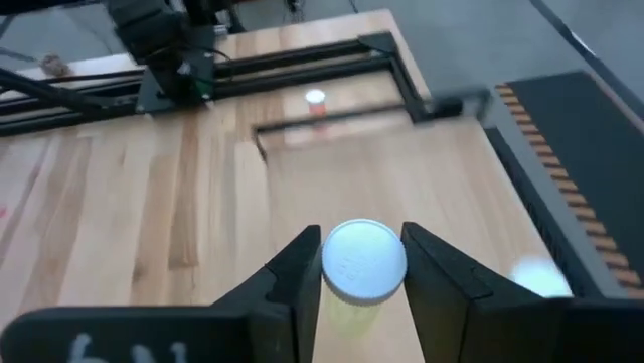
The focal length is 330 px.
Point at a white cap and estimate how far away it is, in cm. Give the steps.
Location: (363, 250)
Edge pixels: (364, 219), (364, 305)
Apparent size = 305 - 219 = 86 px
True size ≈ 2.6 cm
Distance from the camera = focal length · true size / apparent size = 330 · 2.6 / 86 = 10.0 cm
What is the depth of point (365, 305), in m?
0.094
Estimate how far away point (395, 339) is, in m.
0.206
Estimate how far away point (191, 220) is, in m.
0.434
